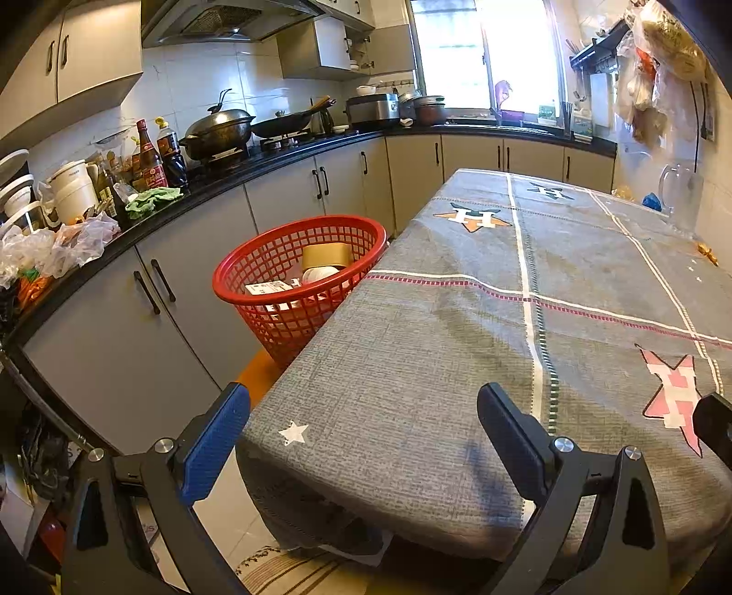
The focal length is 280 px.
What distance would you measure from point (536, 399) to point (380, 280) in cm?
15.8

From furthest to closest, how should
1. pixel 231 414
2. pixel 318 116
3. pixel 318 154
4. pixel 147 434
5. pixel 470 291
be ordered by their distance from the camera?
1. pixel 318 116
2. pixel 318 154
3. pixel 147 434
4. pixel 470 291
5. pixel 231 414

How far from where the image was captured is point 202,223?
25.76 inches

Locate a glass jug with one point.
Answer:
(678,192)

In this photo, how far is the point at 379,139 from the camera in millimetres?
1467

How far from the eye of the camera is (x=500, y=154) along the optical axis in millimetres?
1283

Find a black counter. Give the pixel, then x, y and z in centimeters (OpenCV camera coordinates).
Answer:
(274, 156), at (-31.7, -52.5, 86.3)

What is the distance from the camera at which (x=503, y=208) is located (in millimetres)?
366

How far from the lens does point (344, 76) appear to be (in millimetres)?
1582

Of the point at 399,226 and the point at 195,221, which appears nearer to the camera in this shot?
the point at 195,221

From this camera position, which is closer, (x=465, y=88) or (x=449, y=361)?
(x=449, y=361)

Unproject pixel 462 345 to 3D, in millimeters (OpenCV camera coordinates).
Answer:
(63, 26, 172)

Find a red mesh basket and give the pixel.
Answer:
(293,269)

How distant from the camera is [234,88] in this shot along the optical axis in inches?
41.02

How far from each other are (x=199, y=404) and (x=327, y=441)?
80.8cm

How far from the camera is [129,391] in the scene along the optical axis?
50.1cm

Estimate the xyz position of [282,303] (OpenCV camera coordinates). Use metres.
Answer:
(-0.074, -0.001, 0.245)

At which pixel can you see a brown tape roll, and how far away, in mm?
(325, 257), 336 mm

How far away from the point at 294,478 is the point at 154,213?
68.6 cm

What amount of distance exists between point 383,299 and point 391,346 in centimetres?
5.1

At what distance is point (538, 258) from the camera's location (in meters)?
0.249
